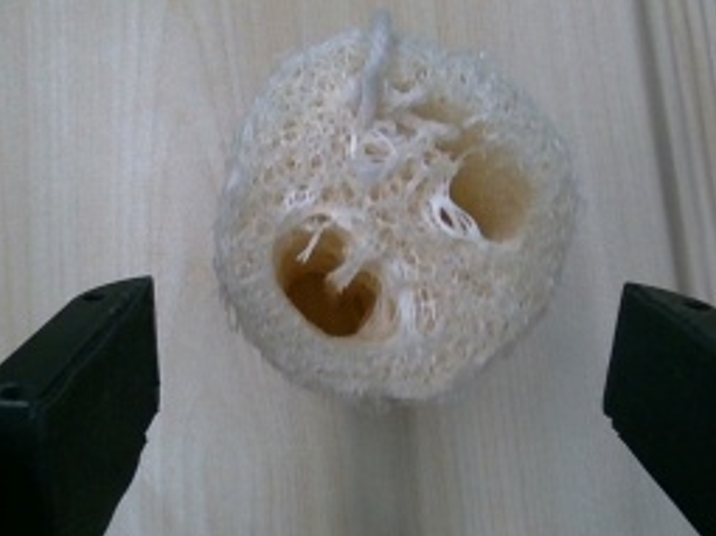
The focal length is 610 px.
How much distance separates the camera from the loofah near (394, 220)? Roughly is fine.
4 in

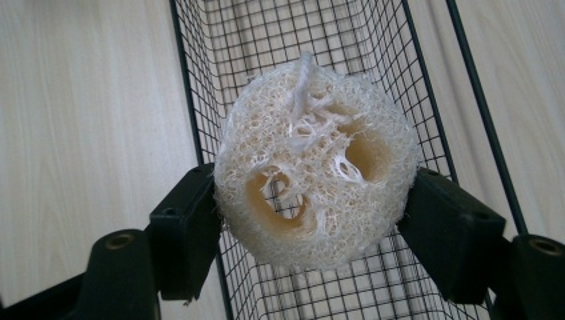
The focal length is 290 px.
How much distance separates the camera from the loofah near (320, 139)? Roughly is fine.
3 in

